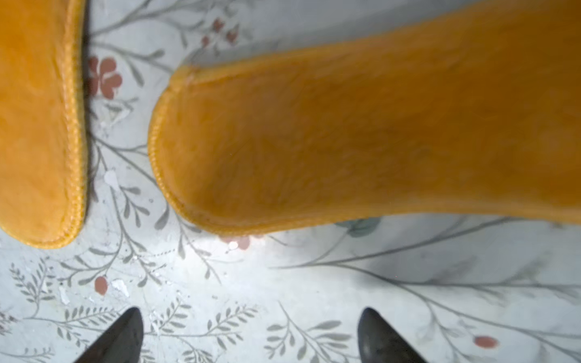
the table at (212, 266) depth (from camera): 5 in.
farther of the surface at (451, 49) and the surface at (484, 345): The surface at (484, 345).
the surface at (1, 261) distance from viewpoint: 5 in.
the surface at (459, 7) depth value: 3 in.
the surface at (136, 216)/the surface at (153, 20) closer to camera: The surface at (153, 20).
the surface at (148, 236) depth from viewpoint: 5 in.
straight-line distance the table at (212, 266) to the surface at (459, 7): 5 in.
